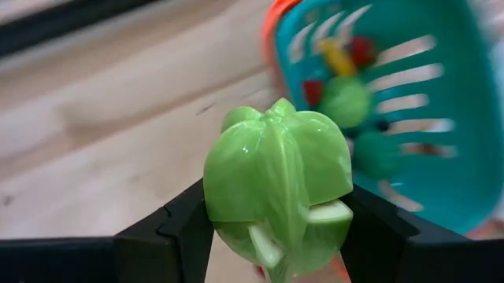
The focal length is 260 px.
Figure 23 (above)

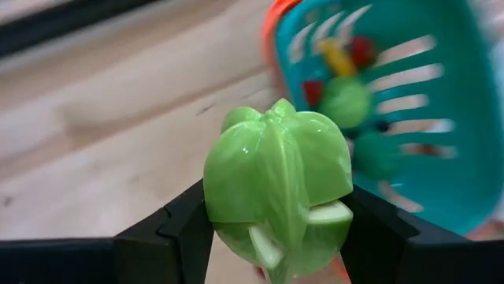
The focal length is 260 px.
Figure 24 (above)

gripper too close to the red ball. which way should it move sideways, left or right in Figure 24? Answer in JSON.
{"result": "left"}
